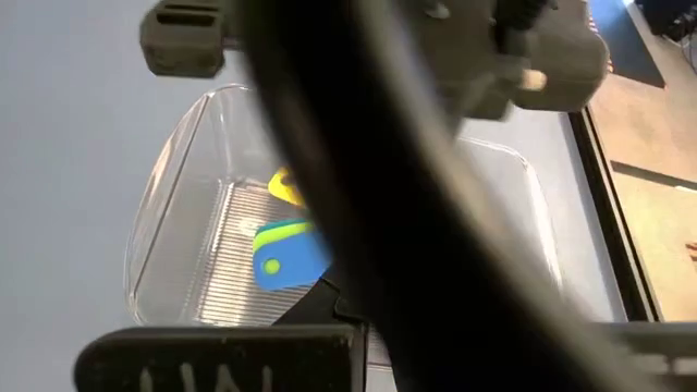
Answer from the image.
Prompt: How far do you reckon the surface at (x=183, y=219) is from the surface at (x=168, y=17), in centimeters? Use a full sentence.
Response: The surface at (x=183, y=219) and the surface at (x=168, y=17) are 18.4 cm apart.

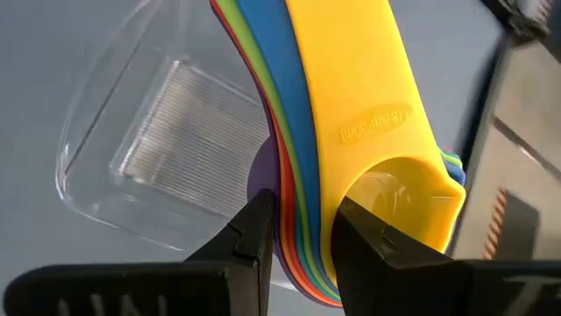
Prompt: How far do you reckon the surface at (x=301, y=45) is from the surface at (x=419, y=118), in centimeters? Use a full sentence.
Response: The surface at (x=301, y=45) and the surface at (x=419, y=118) are 4.5 cm apart.

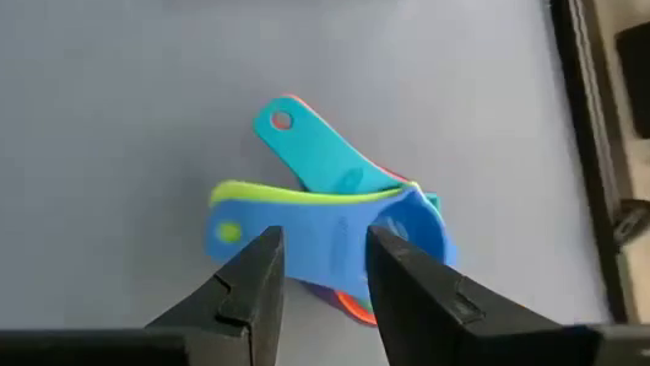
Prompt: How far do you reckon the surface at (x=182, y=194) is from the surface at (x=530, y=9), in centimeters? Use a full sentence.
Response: The surface at (x=182, y=194) and the surface at (x=530, y=9) are 38.4 cm apart.

